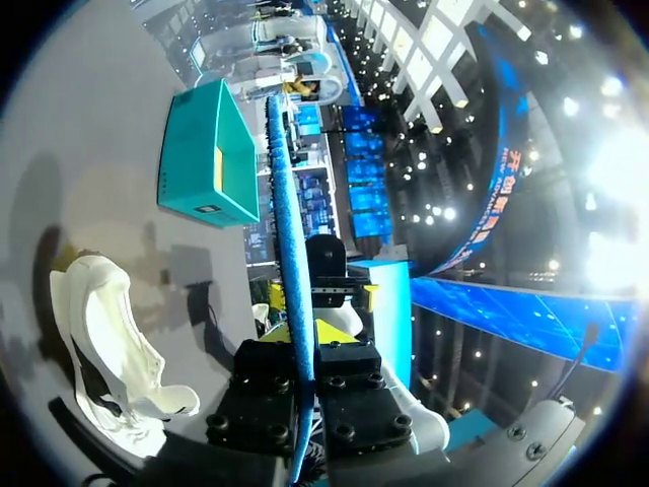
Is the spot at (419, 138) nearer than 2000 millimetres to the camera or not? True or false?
false
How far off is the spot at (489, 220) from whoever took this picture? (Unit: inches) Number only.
128.9
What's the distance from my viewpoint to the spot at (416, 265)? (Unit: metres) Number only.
5.918
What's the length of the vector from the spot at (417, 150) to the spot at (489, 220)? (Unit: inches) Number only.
124.1
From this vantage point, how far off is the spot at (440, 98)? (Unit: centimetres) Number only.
387.5
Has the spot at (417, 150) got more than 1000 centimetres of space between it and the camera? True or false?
false
